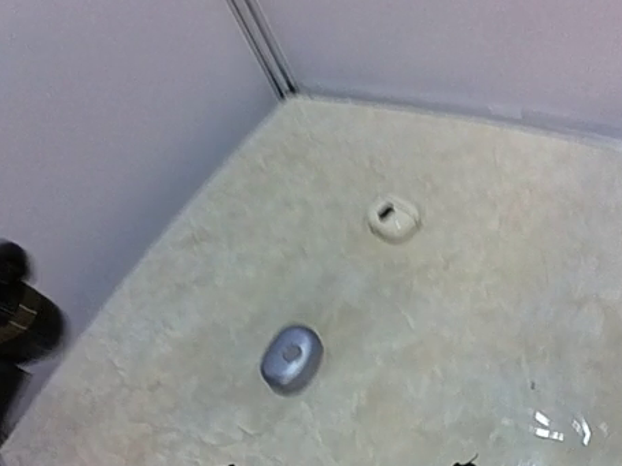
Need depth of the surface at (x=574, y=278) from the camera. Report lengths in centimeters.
36.3 centimeters
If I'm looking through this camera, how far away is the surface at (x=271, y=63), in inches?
29.7 inches
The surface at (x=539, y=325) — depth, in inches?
13.8 inches
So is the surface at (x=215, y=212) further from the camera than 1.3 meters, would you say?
No
